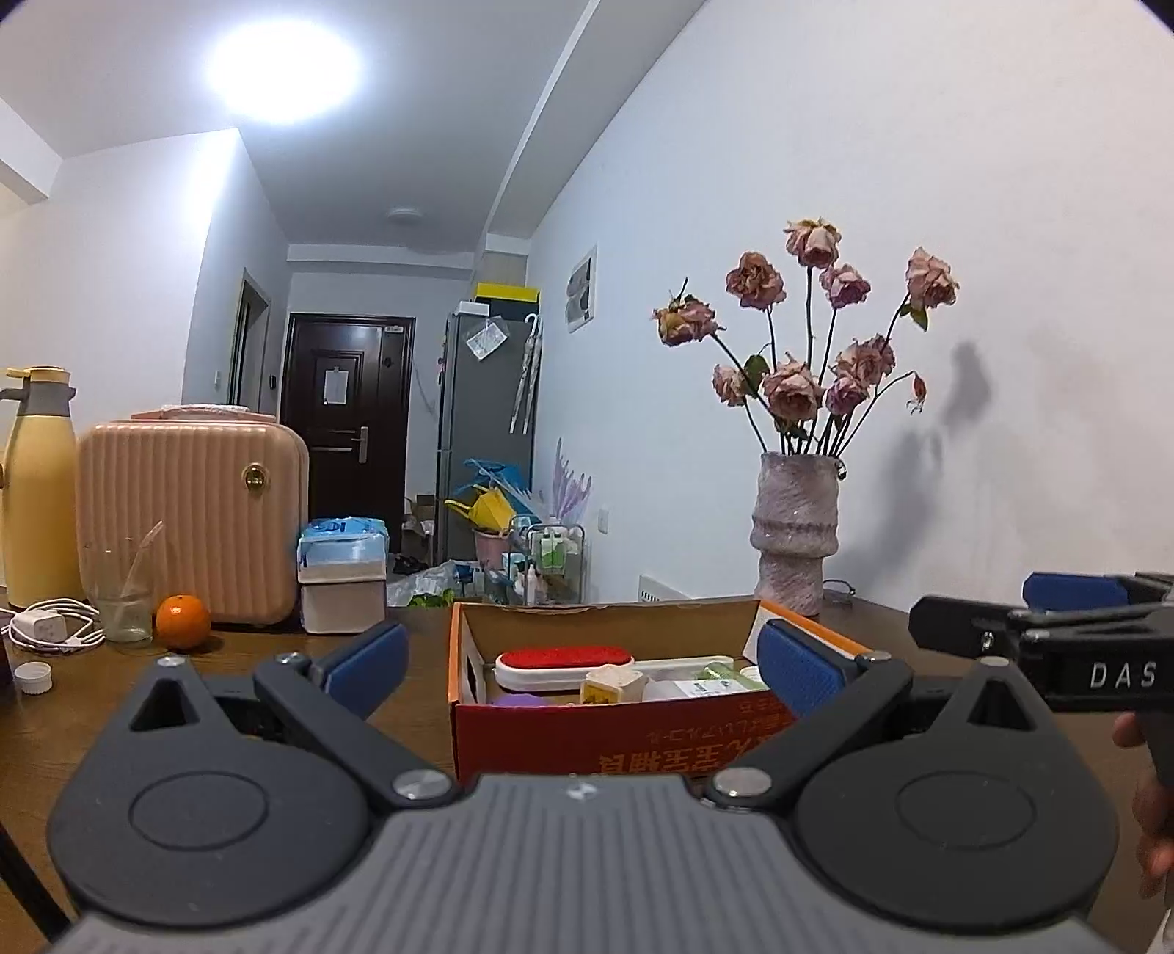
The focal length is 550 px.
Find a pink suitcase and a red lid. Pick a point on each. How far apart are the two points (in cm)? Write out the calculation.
Pink suitcase: pixel (191, 514), depth: about 49.4 cm
Red lid: pixel (561, 660), depth: about 48.3 cm
Offset across the image: about 43.6 cm
Depth offset = 49.4 - 48.3 = 1.1 cm
Straight-line distance = sqrt(offset across the image^2 + depth offset^2) = sqrt(43.6^2 + 1.1^2) = 43.6 cm
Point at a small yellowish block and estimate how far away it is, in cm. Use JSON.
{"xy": [612, 682], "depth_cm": 43.1}
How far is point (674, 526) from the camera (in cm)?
160.9
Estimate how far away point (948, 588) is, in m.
0.701
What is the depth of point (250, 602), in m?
0.526
